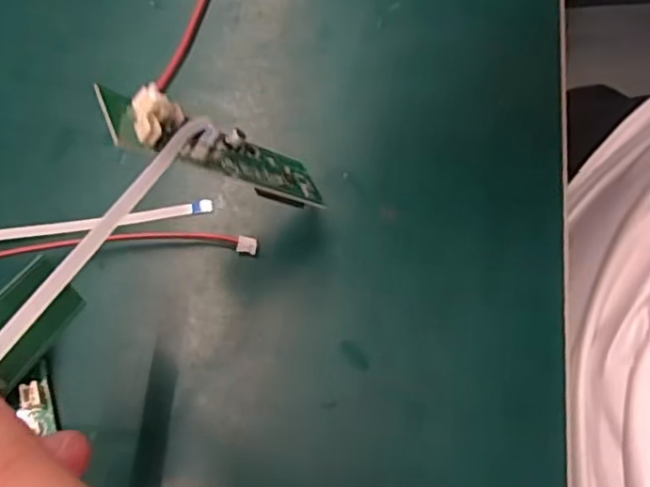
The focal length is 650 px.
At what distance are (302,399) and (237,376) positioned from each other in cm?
2.4

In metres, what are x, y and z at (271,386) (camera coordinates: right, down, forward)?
(-0.019, 0.050, 0.227)

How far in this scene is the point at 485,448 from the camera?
222 millimetres

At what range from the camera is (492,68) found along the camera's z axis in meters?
0.271

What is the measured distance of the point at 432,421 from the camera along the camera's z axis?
8.76 inches

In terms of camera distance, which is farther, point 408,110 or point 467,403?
point 408,110

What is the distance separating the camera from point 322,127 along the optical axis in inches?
10.22

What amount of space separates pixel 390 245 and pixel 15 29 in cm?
18.5

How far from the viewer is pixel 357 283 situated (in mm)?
242

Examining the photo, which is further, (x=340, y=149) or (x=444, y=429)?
(x=340, y=149)

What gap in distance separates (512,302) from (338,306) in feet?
0.206

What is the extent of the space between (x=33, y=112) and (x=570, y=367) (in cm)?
25.9

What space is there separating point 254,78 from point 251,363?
11.7 centimetres

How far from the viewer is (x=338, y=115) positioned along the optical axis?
26.2cm

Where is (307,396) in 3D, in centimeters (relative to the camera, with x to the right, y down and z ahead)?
(-0.6, 5.3, 22.6)

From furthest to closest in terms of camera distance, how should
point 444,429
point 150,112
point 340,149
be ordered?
point 340,149
point 444,429
point 150,112

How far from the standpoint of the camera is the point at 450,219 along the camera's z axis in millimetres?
252

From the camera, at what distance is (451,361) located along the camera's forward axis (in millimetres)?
230

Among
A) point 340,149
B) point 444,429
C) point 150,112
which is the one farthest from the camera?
point 340,149

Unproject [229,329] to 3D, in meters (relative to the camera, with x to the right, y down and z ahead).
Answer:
(-0.035, 0.031, 0.235)

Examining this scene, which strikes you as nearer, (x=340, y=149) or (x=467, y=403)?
(x=467, y=403)

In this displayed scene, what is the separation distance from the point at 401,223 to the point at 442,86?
0.063 m

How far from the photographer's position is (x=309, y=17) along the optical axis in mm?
276
